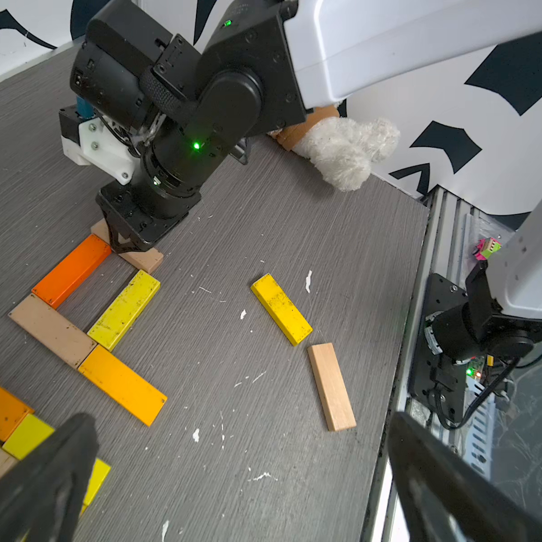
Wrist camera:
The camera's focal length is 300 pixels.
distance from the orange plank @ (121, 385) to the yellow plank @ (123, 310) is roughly 0.07 m
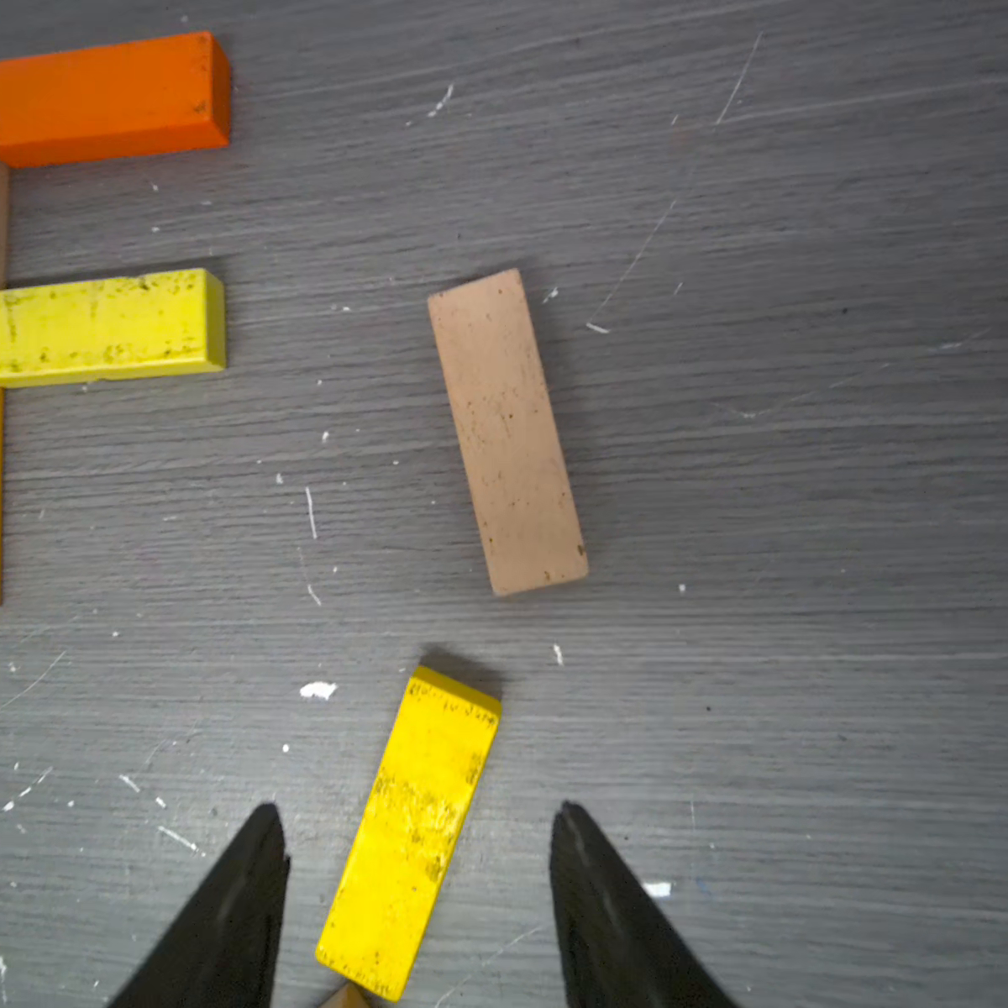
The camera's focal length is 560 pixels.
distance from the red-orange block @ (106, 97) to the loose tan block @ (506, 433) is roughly 0.18 m
